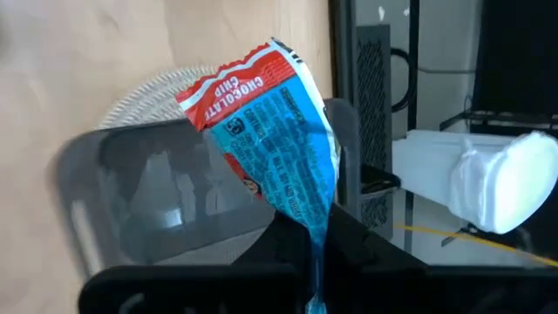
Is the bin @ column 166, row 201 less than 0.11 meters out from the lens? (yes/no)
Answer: no
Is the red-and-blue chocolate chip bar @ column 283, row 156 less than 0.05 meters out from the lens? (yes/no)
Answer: no
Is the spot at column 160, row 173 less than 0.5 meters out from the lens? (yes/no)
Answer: yes
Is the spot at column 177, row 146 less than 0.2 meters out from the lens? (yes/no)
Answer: no
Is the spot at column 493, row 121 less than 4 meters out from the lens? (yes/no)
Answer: yes
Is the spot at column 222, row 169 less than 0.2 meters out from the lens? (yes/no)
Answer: no
